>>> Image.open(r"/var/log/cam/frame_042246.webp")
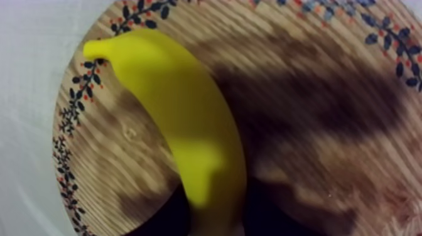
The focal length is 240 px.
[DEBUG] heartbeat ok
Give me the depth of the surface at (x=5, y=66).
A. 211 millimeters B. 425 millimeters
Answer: A
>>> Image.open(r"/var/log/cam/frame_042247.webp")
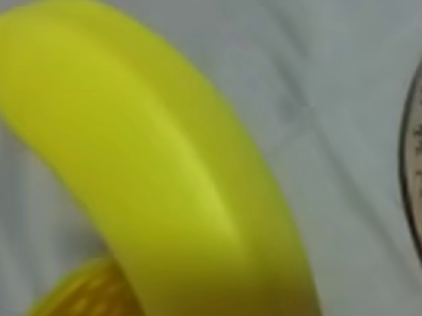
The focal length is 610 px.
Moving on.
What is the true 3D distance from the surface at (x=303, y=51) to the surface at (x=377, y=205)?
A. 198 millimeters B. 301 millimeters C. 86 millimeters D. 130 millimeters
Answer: D
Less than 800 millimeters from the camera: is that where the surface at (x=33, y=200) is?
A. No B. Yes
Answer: B
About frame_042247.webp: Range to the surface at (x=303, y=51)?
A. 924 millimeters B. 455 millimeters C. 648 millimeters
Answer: B
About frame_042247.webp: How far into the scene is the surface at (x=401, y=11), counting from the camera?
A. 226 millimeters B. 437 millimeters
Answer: B
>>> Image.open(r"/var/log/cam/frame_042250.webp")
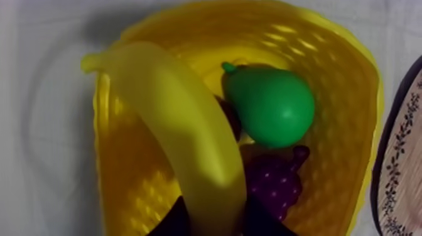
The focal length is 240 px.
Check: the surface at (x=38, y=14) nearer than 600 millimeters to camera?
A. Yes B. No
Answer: A
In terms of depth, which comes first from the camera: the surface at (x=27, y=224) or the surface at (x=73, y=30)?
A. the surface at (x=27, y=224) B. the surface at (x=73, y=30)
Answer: B
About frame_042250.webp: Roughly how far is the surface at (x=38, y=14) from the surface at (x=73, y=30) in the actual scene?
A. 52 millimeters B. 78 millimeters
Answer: B
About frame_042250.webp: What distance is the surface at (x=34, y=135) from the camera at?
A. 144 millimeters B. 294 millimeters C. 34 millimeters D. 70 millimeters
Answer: B
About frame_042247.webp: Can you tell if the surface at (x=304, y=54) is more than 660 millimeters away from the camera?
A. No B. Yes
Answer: A
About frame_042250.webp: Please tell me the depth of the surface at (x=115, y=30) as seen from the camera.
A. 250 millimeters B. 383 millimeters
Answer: A
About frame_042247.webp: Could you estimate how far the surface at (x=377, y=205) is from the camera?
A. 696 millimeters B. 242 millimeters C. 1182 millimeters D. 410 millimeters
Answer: D
